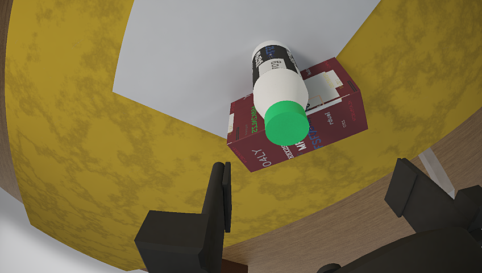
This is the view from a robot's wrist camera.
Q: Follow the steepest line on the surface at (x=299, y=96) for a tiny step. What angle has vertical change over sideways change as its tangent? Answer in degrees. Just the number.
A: 69
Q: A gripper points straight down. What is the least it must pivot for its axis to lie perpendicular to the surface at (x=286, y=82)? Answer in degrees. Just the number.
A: 69
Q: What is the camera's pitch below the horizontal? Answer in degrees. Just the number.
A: 48
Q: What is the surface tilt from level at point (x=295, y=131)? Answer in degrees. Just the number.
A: 0
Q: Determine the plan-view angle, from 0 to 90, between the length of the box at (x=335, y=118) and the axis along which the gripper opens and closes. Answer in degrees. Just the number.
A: 30
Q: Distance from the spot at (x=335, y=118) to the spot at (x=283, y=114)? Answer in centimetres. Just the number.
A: 8
